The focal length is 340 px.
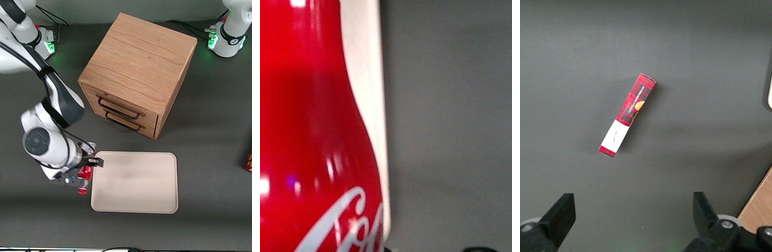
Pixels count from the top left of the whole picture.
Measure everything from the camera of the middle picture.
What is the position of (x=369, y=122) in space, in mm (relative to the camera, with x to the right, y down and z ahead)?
(-15, -3, 300)

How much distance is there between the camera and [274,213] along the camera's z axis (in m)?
0.087

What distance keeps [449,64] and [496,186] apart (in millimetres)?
111

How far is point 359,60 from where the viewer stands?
0.289 metres

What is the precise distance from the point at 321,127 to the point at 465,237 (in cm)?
25.8

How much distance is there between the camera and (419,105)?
29.8 centimetres

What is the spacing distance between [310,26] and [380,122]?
0.672 ft

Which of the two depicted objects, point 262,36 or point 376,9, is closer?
point 262,36

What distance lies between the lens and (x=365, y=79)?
0.292 meters

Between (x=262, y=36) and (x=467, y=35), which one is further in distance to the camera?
(x=467, y=35)

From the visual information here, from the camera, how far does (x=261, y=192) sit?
3.50 inches

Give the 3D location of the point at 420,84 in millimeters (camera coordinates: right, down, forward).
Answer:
(28, -35, 294)

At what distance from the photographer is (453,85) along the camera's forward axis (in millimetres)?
294

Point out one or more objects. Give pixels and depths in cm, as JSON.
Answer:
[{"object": "coke bottle", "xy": [296, 189], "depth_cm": 8.9}]

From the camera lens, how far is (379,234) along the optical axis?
10.6 cm

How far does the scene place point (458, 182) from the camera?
31.0 cm

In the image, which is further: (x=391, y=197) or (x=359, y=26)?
(x=391, y=197)

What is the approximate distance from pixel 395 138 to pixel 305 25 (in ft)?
0.703
